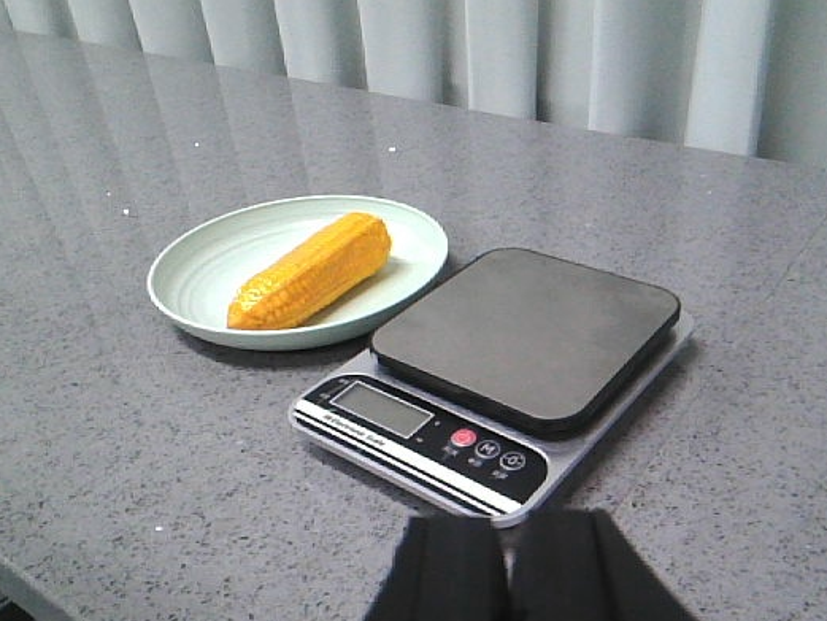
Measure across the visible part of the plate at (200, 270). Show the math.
True span ≈ 19.5 cm
Edge pixels: (151, 300), (446, 246)
Span in pixels = √((446 - 151)² + (300 - 246)²) = 300 px
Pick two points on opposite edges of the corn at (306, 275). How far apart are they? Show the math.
True span ≈ 4.3 cm
Edge pixels: (289, 251), (326, 304)
Span in pixels = √((326 - 289)² + (304 - 251)²) = 65 px
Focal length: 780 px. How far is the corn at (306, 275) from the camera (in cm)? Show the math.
Depth = focal length · true span / span in pixels = 780 · 4.3 / 65 = 51.6 cm
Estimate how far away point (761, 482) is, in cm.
38.1
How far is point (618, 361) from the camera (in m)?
0.41
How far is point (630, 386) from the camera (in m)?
0.41
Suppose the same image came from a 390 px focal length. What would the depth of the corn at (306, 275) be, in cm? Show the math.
Depth = focal length · true span / span in pixels = 390 · 4.3 / 65 = 25.8 cm
